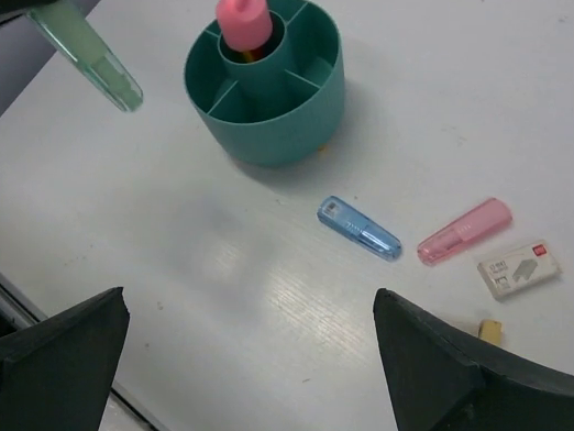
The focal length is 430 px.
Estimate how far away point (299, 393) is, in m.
0.373
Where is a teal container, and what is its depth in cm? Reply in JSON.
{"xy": [284, 100], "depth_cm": 40.7}
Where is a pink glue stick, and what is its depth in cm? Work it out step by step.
Position in the image: (242, 9)
Edges: (219, 24), (269, 11)
Span in the image = √((269 − 219)² + (24 − 11)²) = 52 px
True span ≈ 4.1 cm
Distance from the camera = focal length × true span / span in the image = 430 × 4.1 / 52 = 33.9 cm
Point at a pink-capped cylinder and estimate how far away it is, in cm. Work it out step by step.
Position in the image: (492, 216)
Edges: (419, 257), (507, 207)
Span in the image = √((507 − 419)² + (257 − 207)²) = 101 px
True span ≈ 8.7 cm
Distance from the camera = focal length × true span / span in the image = 430 × 8.7 / 101 = 37.0 cm
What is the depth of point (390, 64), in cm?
46.8
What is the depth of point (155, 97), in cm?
53.8
